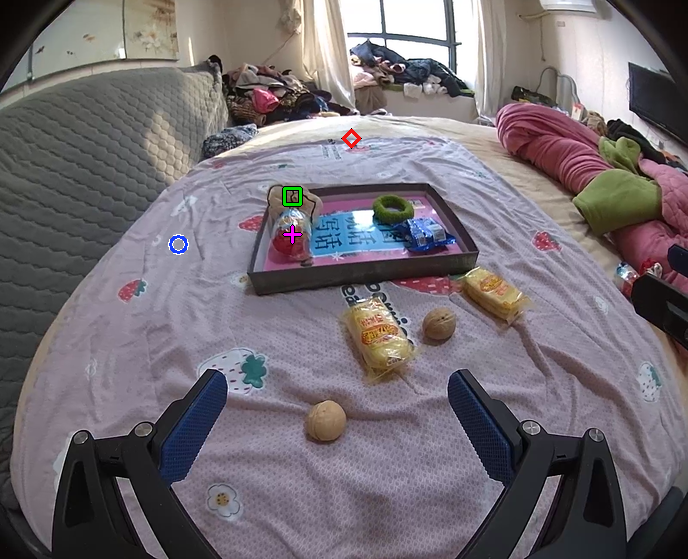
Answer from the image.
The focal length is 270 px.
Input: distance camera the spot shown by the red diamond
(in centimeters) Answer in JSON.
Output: {"answer_cm": 92.9}
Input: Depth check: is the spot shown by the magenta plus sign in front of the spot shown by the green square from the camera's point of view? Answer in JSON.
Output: {"answer": true}
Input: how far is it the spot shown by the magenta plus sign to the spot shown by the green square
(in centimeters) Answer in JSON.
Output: {"answer_cm": 11.5}
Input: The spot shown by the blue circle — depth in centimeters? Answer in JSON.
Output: {"answer_cm": 43.2}
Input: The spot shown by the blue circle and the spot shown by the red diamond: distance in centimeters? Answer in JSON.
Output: {"answer_cm": 80.8}
